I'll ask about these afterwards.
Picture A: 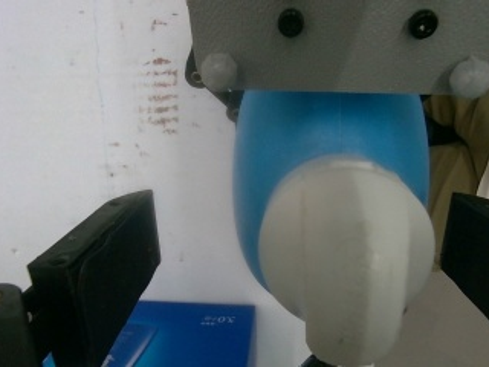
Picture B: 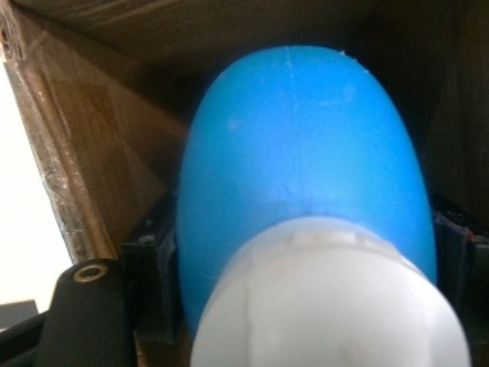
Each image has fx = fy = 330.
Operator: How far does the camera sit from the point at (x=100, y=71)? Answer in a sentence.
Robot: It's 87 mm away.
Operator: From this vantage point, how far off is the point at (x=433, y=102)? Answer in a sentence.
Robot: Its depth is about 98 mm.
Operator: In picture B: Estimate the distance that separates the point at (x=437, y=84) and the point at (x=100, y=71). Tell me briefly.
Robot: approx 94 mm
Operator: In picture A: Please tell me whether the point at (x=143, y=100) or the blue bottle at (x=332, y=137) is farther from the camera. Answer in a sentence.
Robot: The point at (x=143, y=100) lies farther out.
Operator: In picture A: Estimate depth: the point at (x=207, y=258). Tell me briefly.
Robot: About 362 mm from the camera.
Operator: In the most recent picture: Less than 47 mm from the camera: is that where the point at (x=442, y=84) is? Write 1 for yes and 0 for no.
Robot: 0
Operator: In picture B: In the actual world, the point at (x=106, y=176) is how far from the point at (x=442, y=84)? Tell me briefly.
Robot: Somewhere around 94 mm.
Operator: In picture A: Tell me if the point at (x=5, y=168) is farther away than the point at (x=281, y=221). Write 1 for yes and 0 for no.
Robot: 1
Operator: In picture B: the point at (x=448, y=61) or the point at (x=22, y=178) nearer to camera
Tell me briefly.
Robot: Looks like the point at (x=448, y=61).
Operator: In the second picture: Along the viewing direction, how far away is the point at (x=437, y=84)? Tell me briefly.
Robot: Approximately 93 mm.
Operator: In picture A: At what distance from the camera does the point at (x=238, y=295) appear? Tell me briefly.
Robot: About 368 mm.
